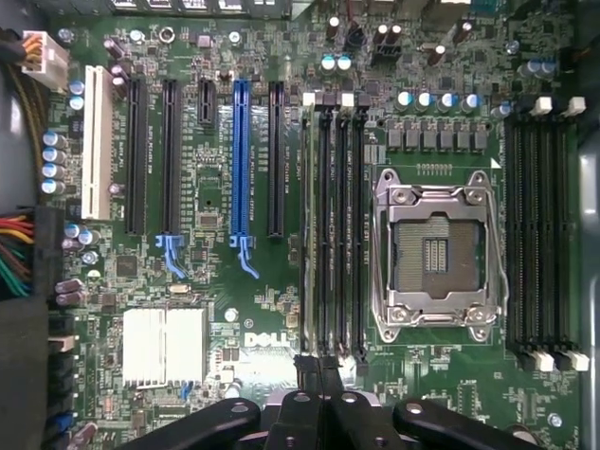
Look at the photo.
Input: Please tell me the depth of the heatsink at <165, 346> as seen from the camera. Measure in millimetres.
Output: Approx. 209 millimeters
Input: depth of the ram at <307, 226>
Measure in millimetres.
Output: Approx. 223 millimeters
Input: Could you work out the distance between the heatsink at <165, 346> and the ram at <307, 226>? Measure in millimetres.
Output: Approx. 106 millimeters
Input: From where this photo was taken, how far away is the spot at pixel <264, 352>? Measure in millimetres.
Output: Approx. 220 millimeters
Input: What's the depth to the open CPU socket at <435, 252>? Measure in millimetres.
Output: Approx. 223 millimeters
Input: How far is the spot at pixel <490, 113> from where the picture was taken? Measure in millimetres.
Output: Approx. 231 millimeters
Input: The spot at pixel <572, 333> — depth? Measure in millimetres.
Output: Approx. 224 millimeters
